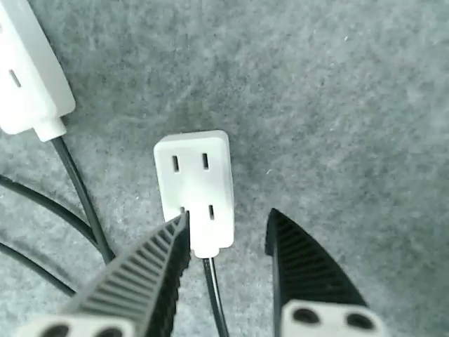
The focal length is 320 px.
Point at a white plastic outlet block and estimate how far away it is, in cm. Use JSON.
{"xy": [193, 176], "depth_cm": 14.3}
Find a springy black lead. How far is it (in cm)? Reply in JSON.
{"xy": [212, 299], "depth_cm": 17.9}
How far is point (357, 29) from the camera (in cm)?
12.3
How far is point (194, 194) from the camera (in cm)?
14.6
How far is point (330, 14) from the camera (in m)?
0.122
